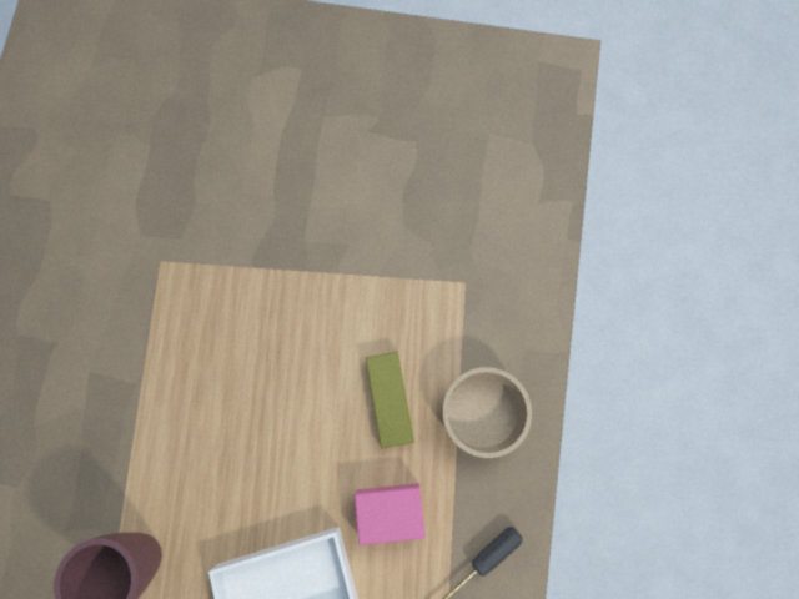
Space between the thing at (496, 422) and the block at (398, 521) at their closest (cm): 4.9 cm
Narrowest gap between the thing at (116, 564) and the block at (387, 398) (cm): 20.9 cm
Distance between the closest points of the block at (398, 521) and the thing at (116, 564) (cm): 17.0 cm
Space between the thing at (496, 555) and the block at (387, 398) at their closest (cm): 10.9 cm
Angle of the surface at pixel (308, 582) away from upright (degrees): 90 degrees
